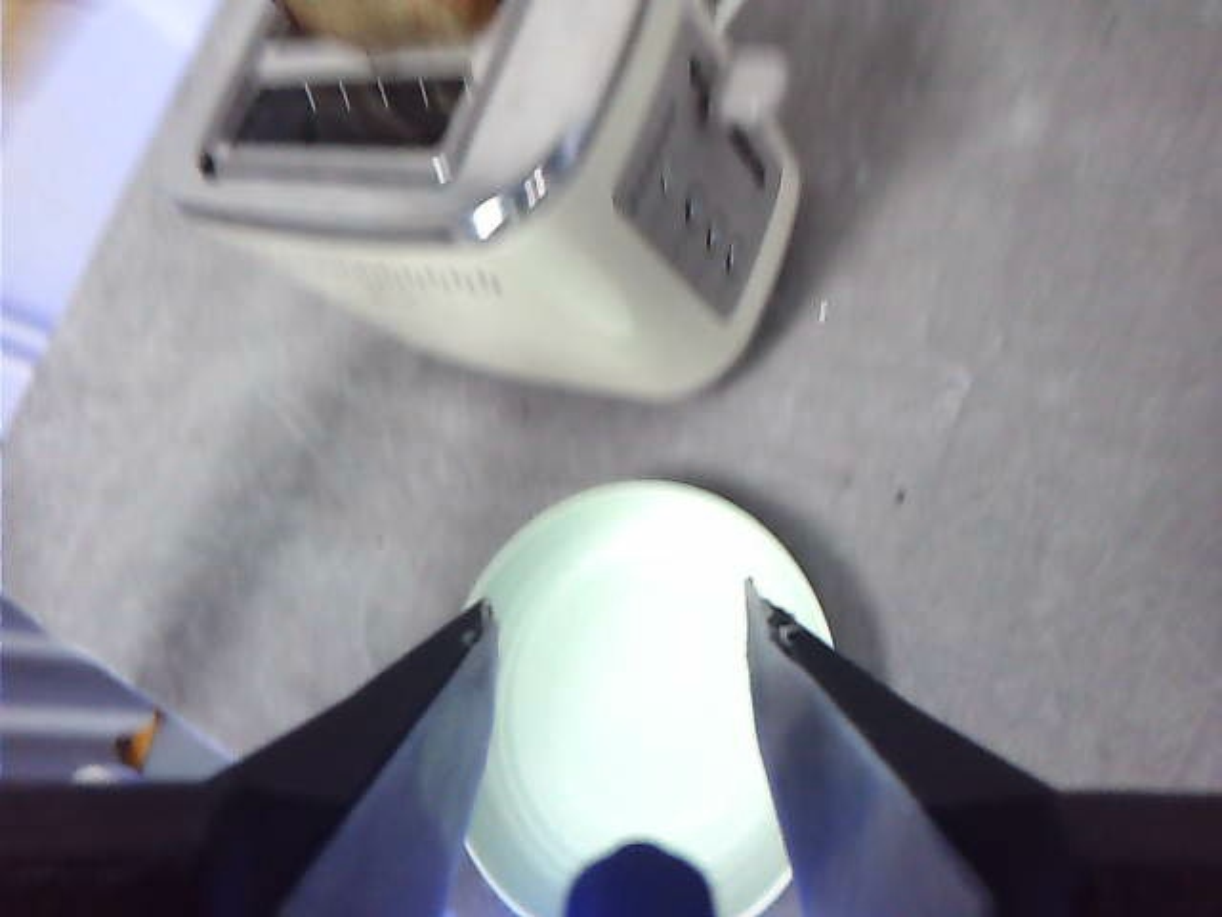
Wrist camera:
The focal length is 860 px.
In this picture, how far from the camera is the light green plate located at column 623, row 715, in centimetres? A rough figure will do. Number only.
40
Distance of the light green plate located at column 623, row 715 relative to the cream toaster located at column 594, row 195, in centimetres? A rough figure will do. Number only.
24
